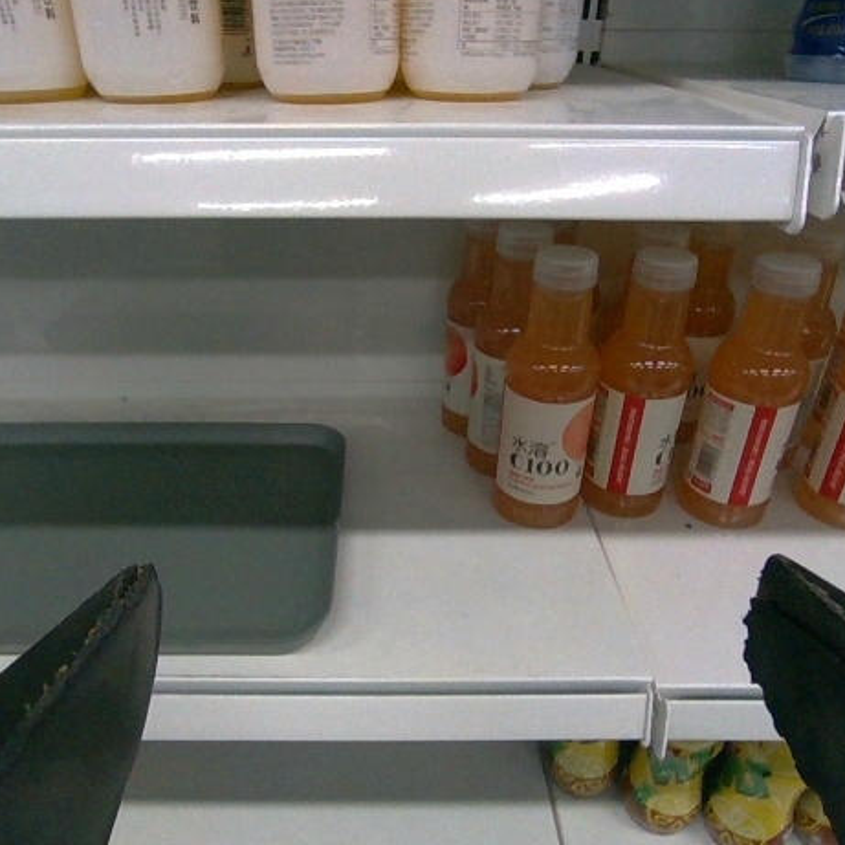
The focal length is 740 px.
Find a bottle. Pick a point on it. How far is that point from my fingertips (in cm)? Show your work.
Where the fingertips would meet: at (444, 579), depth ≈ 10.1 cm
Bottle: at (759, 373), depth ≈ 48.3 cm
Forward = object depth − fingertip depth = 48.3 − 10.1 = 38.2 cm
Right of the fingertips ≈ 24.2 cm
Down from the fingertips ≈ -5.0 cm
Straight-line distance = √(forward² + right² + down²) = √(38.2² + 24.2² + (-5.0)²) = 45.5 cm
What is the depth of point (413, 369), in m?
0.685
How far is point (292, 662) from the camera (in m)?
0.416
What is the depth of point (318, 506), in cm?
54.6
